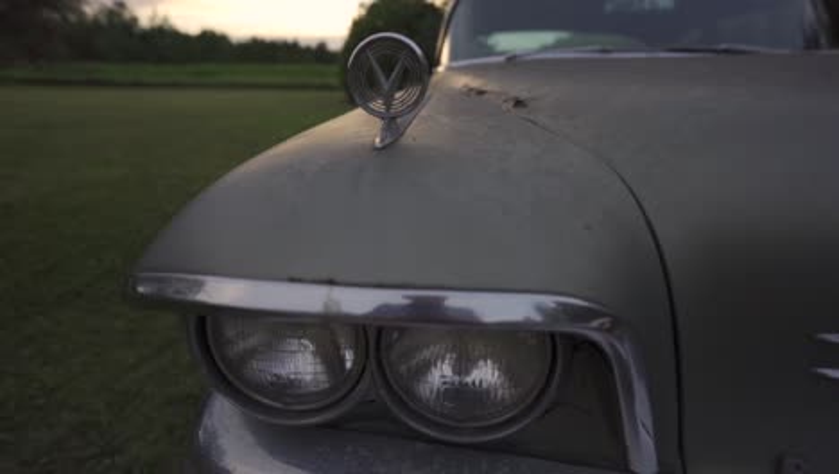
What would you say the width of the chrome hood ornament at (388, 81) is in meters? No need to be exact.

0.08 meters

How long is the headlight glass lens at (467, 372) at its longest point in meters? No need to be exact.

0.14 meters

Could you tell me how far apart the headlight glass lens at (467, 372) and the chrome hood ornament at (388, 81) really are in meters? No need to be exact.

0.30 meters

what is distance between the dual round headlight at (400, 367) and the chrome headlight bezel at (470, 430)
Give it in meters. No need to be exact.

0.08 meters

